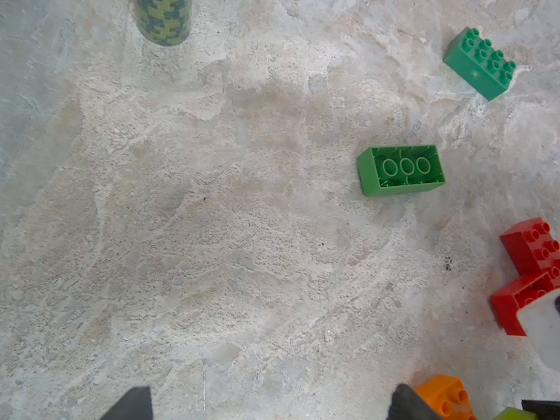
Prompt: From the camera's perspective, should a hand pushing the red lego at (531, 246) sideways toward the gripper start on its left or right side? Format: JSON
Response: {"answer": "right"}

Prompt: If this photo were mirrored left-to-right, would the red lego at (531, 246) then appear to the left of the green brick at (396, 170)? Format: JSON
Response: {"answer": "yes"}

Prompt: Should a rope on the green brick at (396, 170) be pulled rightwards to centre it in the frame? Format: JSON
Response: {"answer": "no"}

